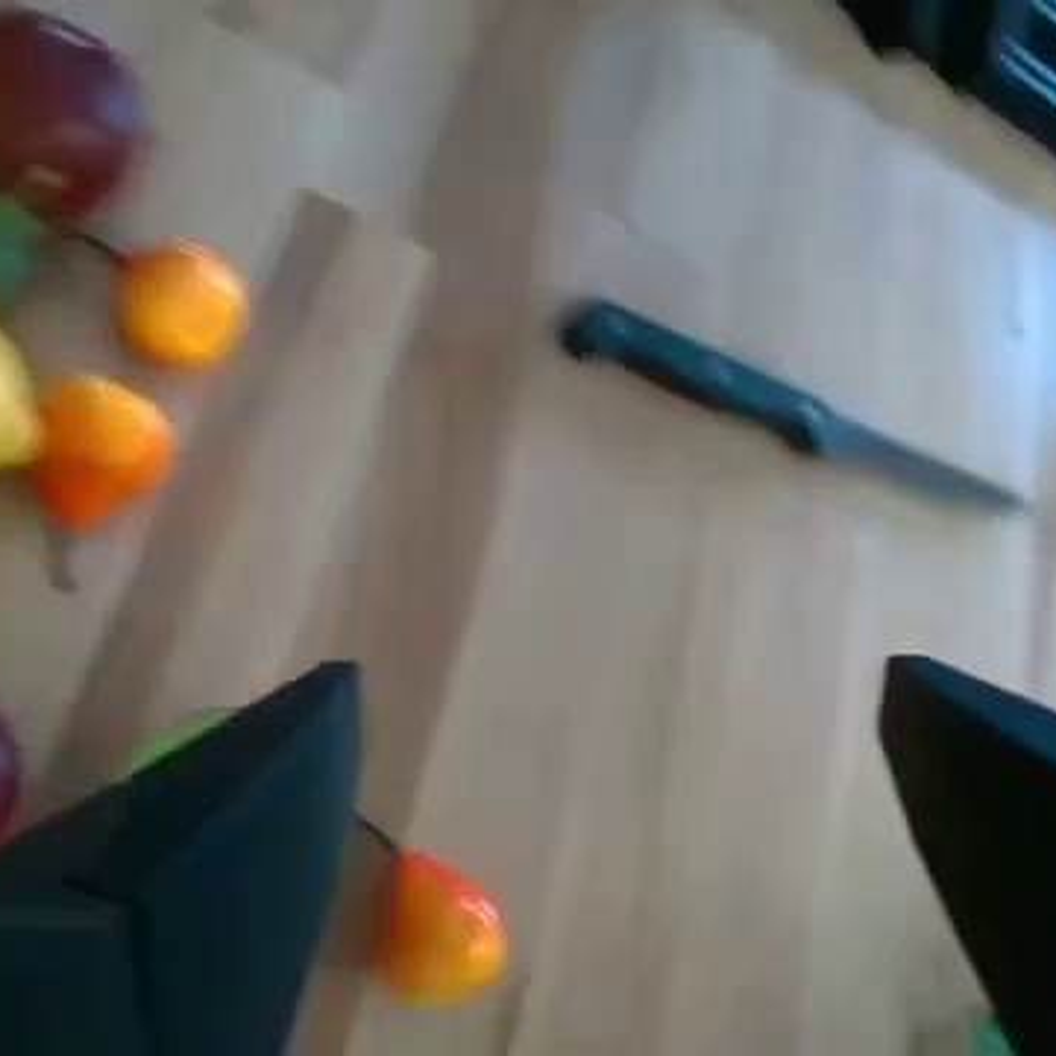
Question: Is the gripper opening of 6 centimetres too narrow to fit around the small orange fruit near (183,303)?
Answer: nope

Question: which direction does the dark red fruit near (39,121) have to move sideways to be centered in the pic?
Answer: right

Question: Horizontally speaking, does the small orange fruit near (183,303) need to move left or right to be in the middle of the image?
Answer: right

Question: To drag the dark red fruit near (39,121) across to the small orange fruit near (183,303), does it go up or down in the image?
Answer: down

